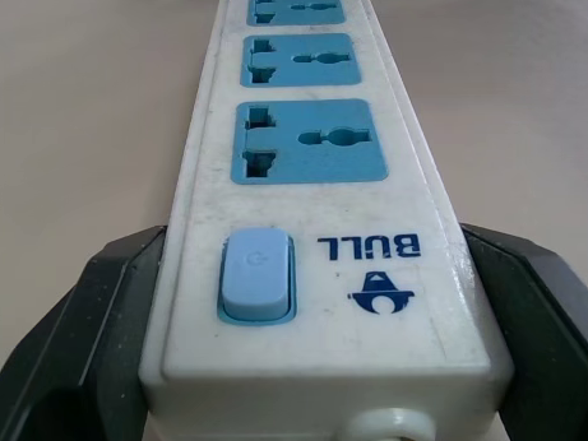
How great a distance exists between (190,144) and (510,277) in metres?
0.07

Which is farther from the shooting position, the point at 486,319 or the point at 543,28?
the point at 543,28

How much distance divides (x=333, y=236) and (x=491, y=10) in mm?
195

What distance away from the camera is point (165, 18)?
9.17 inches

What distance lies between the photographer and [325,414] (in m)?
0.08

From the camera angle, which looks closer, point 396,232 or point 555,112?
point 396,232

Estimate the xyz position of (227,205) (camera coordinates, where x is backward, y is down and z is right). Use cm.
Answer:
(-9.9, -0.3, -1.3)

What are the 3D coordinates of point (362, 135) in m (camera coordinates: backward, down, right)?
(-0.119, -0.020, 0.016)

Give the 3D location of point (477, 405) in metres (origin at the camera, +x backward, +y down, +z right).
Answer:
(-0.078, 0.028, 0.028)

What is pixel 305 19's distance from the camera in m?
0.17

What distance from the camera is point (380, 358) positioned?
0.07 meters

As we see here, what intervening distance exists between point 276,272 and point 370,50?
0.09 meters

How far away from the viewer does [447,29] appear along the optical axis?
0.22 m

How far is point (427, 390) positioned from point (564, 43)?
0.637ft

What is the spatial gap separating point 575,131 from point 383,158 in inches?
3.87

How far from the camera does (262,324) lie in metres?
0.08

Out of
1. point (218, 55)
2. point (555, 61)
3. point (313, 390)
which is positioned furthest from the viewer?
point (555, 61)

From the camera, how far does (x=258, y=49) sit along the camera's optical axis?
157 millimetres

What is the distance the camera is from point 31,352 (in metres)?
0.06

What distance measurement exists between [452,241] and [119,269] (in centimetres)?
5.7

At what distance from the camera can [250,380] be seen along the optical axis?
0.241 ft

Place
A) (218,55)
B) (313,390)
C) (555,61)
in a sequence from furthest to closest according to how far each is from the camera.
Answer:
(555,61)
(218,55)
(313,390)

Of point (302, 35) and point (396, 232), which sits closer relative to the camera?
point (396, 232)
